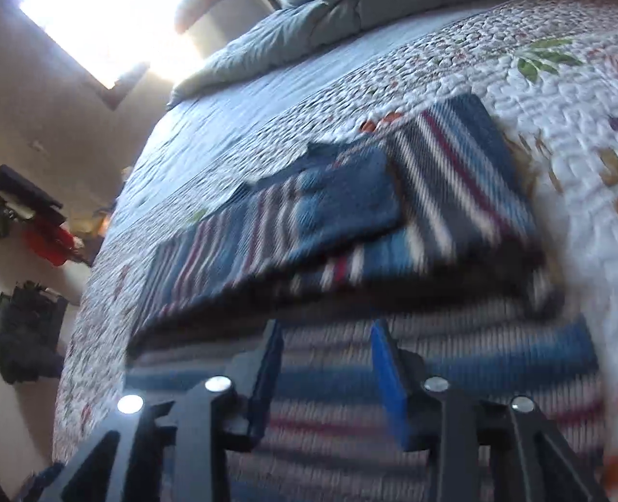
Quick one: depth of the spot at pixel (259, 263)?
25.4 cm
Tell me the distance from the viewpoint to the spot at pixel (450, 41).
30.2 cm
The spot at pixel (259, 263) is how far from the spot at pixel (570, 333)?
23.3 cm
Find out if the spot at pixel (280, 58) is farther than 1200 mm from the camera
no
